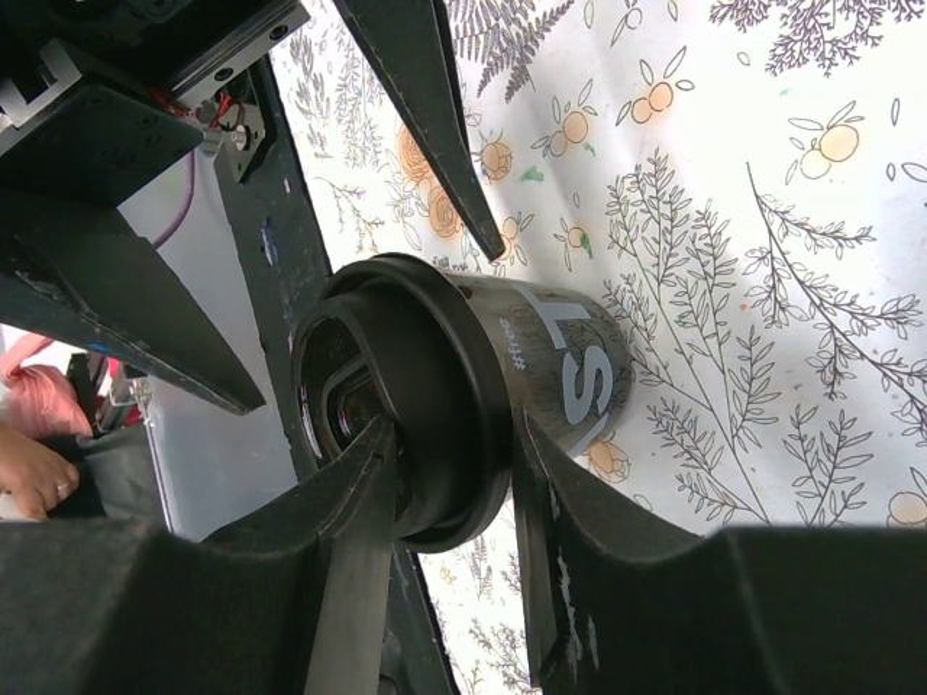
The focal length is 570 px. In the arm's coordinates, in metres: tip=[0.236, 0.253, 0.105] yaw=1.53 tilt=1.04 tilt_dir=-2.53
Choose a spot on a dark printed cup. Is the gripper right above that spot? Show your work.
Dark printed cup: pixel (572, 362)
Going straight down, the gripper lands at: (458, 426)
Gap right in the image ≈ 0.002 m
Gap up in the image ≈ 0.013 m
Image right, in the arm's axes = (cos(yaw), sin(yaw)) = (cos(1.53), sin(1.53)) = (0.041, 0.999)
Image up, in the arm's axes = (-sin(yaw), cos(yaw)) = (-0.999, 0.041)
Move = gap right · image right + gap up · image up = 0.002 · (0.041, 0.999) + 0.013 · (-0.999, 0.041) = (-0.013, 0.003) m
New position = tip + move = (0.236, 0.253) + (-0.013, 0.003) = (0.223, 0.256) m
Distance to move = √((-0.013)² + 0.003²) = 0.013 m
Lined up (within 0.02 m)? 0.013 < 0.02, so yes
